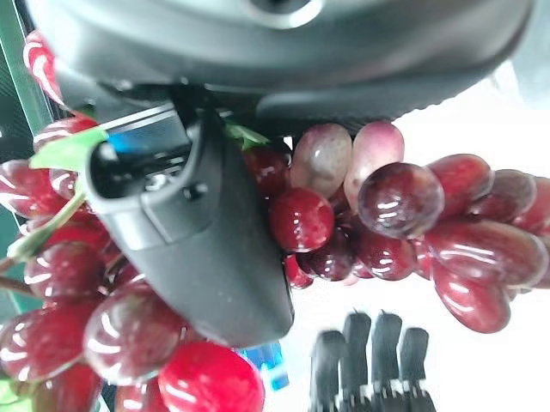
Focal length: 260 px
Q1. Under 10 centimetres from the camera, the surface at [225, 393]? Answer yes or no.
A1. yes

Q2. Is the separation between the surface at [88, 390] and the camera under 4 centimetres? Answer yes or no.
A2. no

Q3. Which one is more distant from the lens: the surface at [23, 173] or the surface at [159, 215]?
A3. surface at [23, 173]

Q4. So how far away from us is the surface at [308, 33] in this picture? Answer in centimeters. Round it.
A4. 4

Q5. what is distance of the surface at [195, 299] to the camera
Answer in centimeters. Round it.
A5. 7

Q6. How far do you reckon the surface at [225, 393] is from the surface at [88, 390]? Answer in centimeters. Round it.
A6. 5

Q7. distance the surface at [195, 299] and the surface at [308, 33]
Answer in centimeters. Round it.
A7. 6

